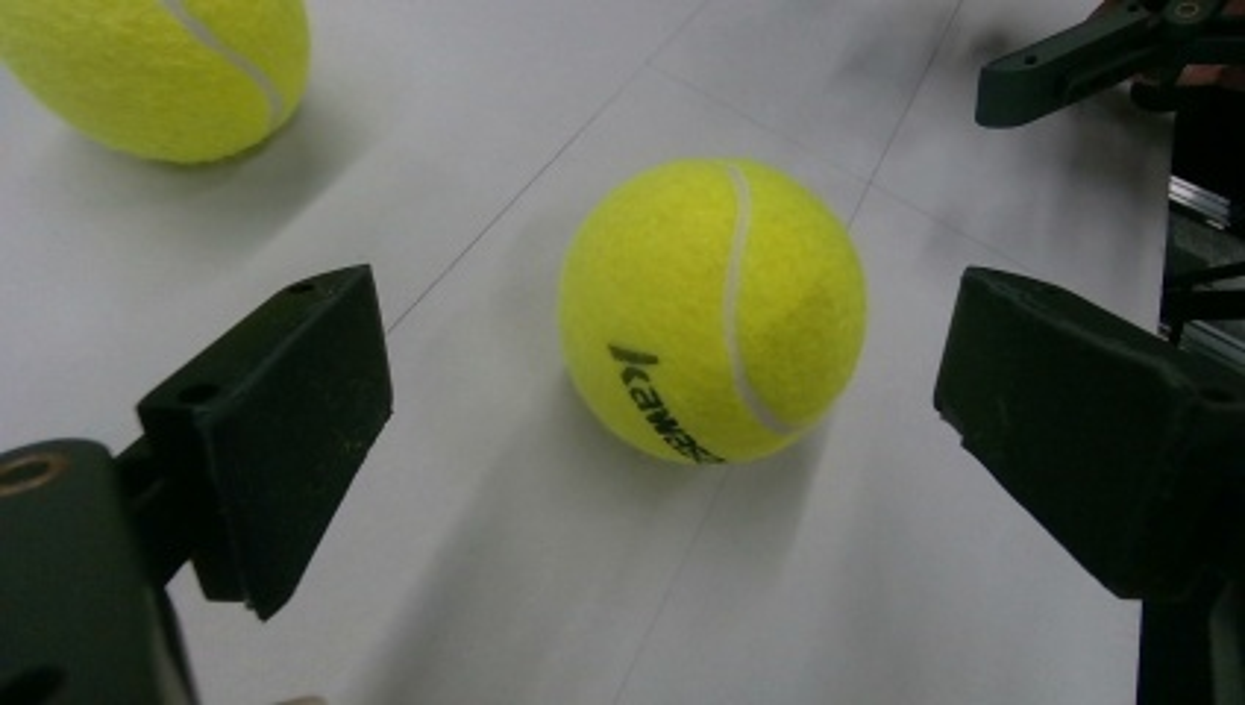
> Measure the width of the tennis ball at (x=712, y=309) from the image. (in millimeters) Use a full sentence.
The tennis ball at (x=712, y=309) measures 60 mm across.
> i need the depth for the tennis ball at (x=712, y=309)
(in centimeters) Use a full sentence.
The range from the camera to the tennis ball at (x=712, y=309) is 11.2 cm.
